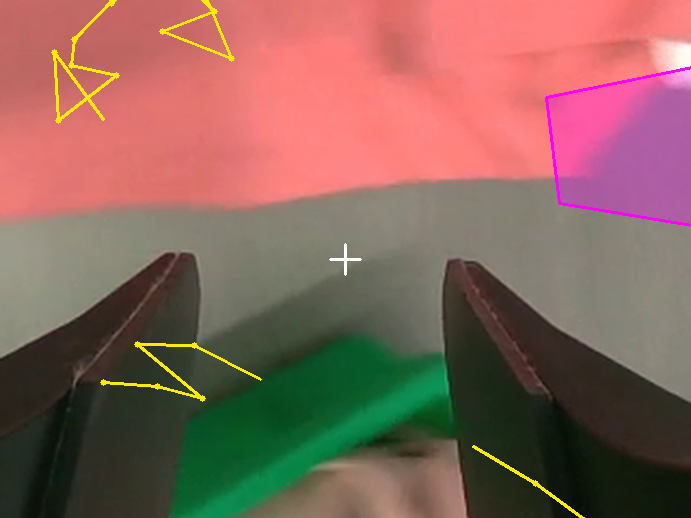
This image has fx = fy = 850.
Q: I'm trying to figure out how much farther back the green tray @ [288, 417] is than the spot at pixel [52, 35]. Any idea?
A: ~4.7 centimetres
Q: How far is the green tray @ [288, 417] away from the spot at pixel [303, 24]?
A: ~13.8 centimetres
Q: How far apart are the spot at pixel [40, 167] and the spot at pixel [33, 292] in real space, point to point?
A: ~4.3 centimetres
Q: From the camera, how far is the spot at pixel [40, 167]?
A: ~26.5 centimetres
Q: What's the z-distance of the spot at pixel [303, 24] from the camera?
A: ~29.5 centimetres
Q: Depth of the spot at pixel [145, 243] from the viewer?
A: ~29.4 centimetres
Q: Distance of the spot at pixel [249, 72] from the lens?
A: ~29.1 centimetres
